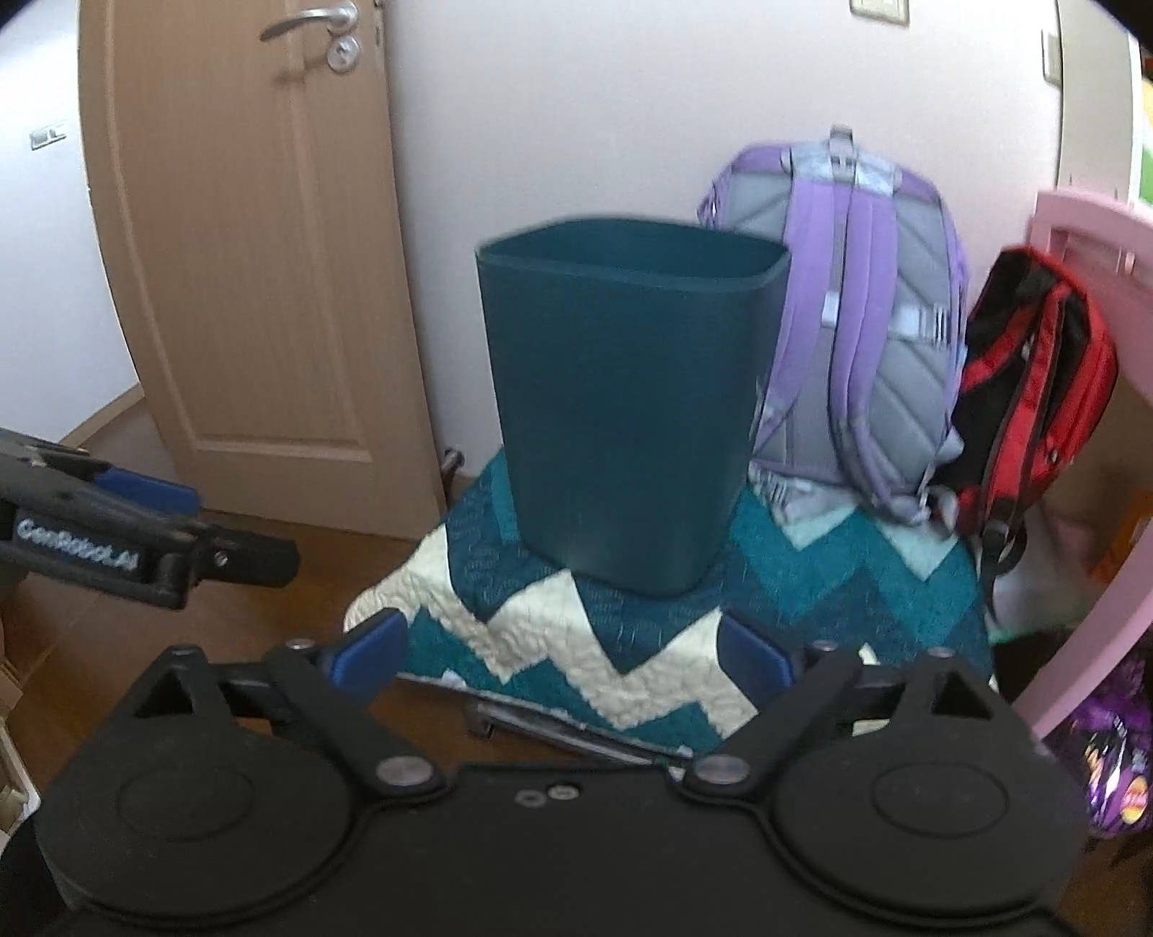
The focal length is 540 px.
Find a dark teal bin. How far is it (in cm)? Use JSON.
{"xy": [634, 336], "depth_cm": 32.2}
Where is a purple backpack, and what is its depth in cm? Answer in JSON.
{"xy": [870, 349], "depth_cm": 49.9}
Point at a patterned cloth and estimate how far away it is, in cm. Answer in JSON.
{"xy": [506, 623], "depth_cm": 49.4}
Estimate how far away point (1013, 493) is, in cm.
42.7
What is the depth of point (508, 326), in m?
0.368
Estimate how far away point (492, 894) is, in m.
0.038
